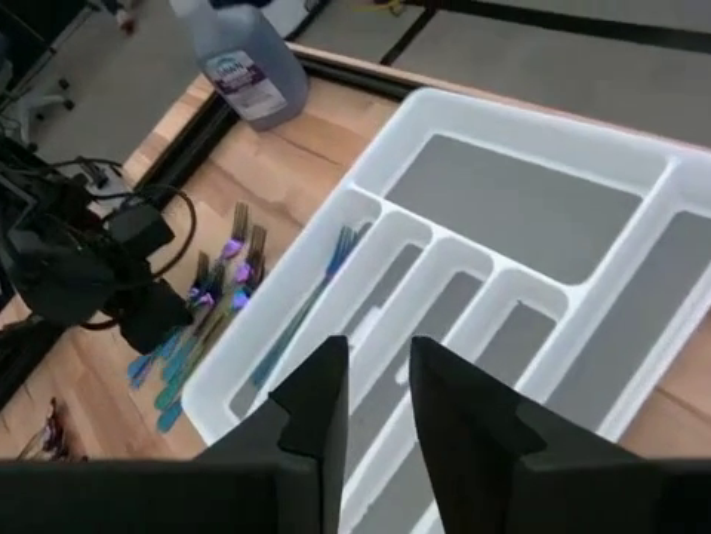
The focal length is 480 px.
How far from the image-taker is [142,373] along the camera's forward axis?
1.804ft

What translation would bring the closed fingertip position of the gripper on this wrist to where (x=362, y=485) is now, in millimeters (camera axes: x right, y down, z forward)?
(-1, 141, 244)

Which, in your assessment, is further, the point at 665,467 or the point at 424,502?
the point at 424,502

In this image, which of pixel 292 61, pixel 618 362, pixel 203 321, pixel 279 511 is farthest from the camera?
pixel 292 61

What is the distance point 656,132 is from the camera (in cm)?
129.6

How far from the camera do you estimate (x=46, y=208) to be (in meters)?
0.390

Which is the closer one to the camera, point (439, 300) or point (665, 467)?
point (665, 467)

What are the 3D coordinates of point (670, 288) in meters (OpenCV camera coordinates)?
(0.218, 0.015, 0.343)

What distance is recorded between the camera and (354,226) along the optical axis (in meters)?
0.479

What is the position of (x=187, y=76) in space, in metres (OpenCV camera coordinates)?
(-0.961, -1.084, 2.697)

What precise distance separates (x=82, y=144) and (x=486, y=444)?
345.2 cm

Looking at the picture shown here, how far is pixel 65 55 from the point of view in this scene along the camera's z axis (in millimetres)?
3884

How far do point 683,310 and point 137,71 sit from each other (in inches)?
135.23

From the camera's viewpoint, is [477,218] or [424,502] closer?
[424,502]

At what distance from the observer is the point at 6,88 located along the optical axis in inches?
137.25

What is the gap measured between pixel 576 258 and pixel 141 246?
1.318ft

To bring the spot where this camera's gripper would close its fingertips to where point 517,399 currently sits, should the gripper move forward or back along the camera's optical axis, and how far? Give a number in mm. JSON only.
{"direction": "back", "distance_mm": 34}

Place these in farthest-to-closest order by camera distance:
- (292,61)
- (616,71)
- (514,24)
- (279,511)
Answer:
(514,24) > (616,71) > (292,61) > (279,511)

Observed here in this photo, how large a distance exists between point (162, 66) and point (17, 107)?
1.410 m

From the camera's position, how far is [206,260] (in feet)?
1.932

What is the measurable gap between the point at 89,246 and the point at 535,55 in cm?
161.8

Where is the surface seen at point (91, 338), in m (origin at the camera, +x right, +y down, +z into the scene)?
(-0.355, 0.096, 0.625)

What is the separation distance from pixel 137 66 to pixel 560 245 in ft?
11.194

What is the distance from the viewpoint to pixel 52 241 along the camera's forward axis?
37.5 centimetres

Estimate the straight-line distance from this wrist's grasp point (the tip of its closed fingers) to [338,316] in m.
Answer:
0.334

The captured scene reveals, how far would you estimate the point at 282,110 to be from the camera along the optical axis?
2.047 ft

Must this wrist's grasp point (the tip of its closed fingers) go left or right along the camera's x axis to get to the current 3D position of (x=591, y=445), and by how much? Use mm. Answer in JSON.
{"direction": "right", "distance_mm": 25}
